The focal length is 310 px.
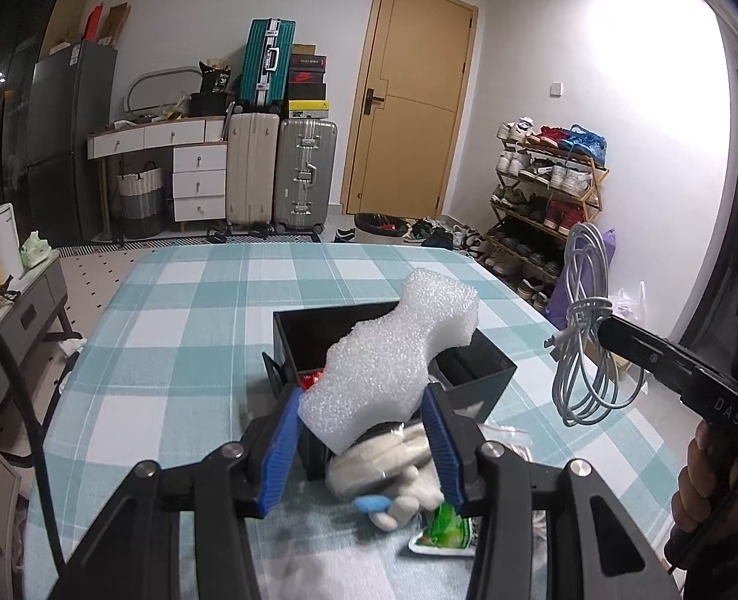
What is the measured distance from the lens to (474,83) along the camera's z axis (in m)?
2.09

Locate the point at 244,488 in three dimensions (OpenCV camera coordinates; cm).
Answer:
(-3.1, 4.7, 6.2)

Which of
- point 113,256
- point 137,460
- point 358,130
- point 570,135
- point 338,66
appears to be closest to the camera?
point 137,460

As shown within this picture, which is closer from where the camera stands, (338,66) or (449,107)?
(338,66)

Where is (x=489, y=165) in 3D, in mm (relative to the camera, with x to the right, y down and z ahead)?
(947, -1058, 2121)

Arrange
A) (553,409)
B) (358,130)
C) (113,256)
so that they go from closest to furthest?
(553,409) → (113,256) → (358,130)

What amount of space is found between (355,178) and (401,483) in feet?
8.05

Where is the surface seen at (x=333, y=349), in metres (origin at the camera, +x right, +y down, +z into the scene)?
(-0.015, 0.021, 0.126)

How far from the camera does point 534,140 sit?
134.8 centimetres

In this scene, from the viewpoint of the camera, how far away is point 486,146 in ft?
6.96

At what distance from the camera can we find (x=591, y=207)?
124.6cm

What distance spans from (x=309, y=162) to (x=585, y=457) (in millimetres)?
1879

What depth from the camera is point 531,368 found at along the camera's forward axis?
1.178 ft

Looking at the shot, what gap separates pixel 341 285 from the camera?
1.538 ft

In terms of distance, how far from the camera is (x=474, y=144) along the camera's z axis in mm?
2259

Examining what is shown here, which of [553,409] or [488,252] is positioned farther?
[488,252]

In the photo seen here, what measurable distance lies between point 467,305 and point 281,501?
180 mm

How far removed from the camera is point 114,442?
0.552 feet

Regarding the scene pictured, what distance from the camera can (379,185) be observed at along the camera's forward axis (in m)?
2.45

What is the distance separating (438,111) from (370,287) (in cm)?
241.0

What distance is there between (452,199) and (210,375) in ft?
8.95

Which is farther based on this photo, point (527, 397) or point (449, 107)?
point (449, 107)

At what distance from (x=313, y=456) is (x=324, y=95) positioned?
2026 mm
